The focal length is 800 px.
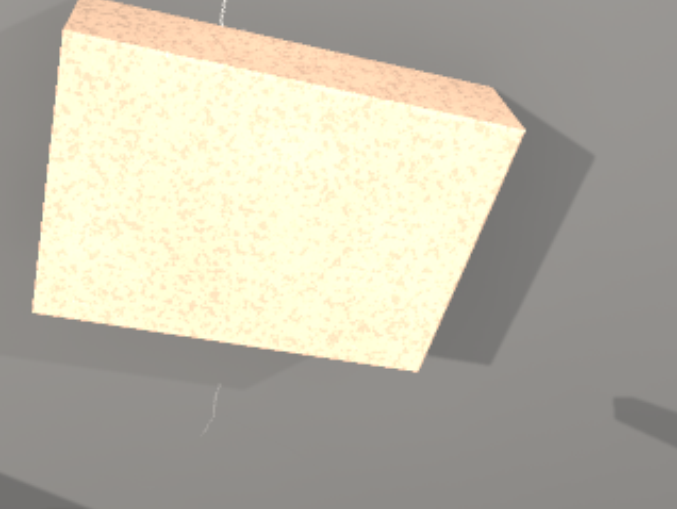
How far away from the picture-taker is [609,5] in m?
0.21

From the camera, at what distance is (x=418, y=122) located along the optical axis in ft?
0.62

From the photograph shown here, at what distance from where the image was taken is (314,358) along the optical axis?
26.1 cm

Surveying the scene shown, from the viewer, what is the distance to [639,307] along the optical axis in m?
0.27

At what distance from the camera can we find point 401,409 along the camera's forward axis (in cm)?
27.8

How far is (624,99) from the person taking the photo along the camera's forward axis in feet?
0.73

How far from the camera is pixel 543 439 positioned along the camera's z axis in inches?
11.59

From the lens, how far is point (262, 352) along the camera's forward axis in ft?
0.84

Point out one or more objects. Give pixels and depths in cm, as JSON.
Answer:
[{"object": "box", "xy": [260, 188], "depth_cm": 19.2}]
